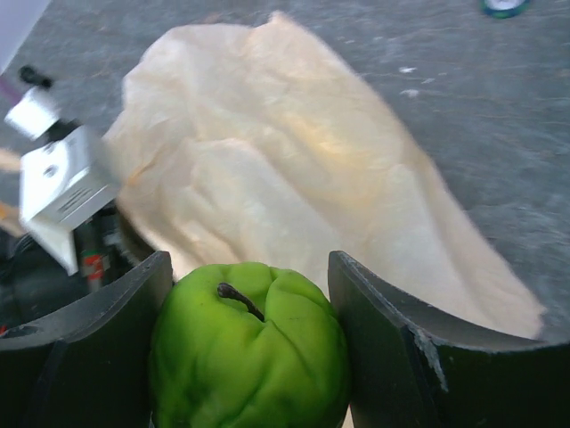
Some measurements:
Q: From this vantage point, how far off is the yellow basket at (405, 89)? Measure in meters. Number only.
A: no yellow basket visible
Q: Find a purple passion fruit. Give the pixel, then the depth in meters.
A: no purple passion fruit in this image
Q: I need to know which is nearer the camera, the spot at pixel (364, 197) or the spot at pixel (48, 191).
A: spot at pixel (48, 191)
